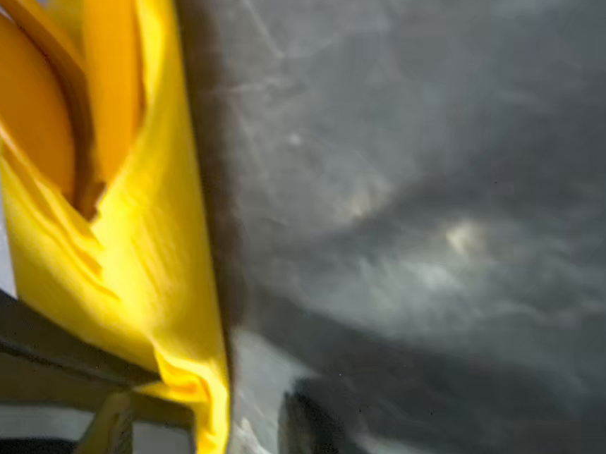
distance camera the surface at [567, 260]
Report lengths in m. A rough figure will do. ~0.06 m
distance camera the surface at [4, 303]
Report lengths in m. A rough figure will do. ~0.12 m
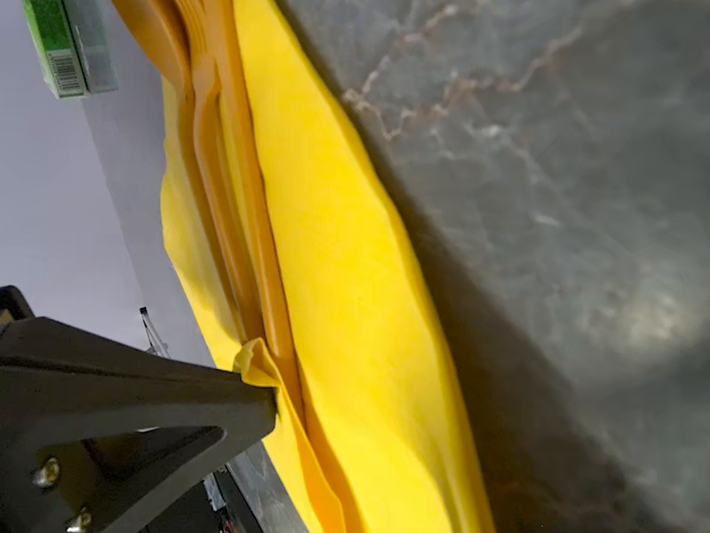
distance camera the surface at [23, 112]
Report lengths in m. A rough figure will do. ~0.58 m
distance camera the surface at [286, 379]
Report lengths in m. A rough figure will do. ~0.15 m
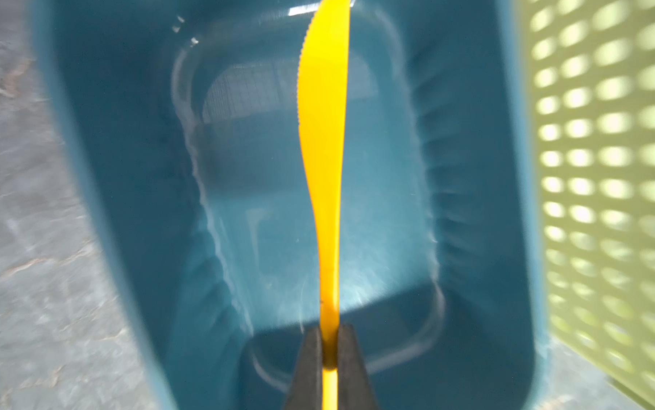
distance camera the surface at [114, 99]
Report lengths in m. A rough figure will do. ~0.10 m
distance camera the surface at [258, 315]
Report lengths in m. A rough figure will do. ~0.16 m
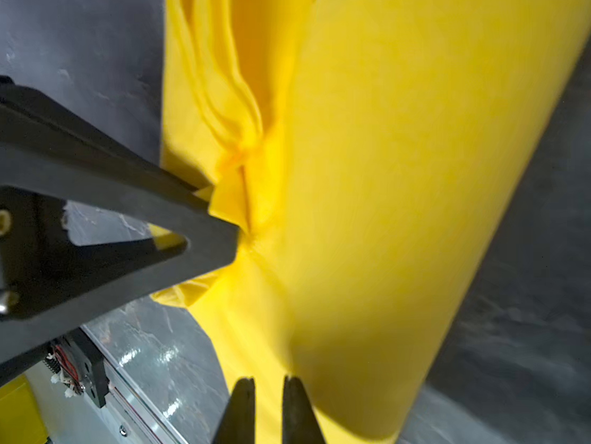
distance camera the surface at [133, 415]
Report lengths in m. A rough figure will do. ~0.29 m
distance camera the surface at [211, 316]
Report lengths in m. A rough figure will do. ~0.13 m
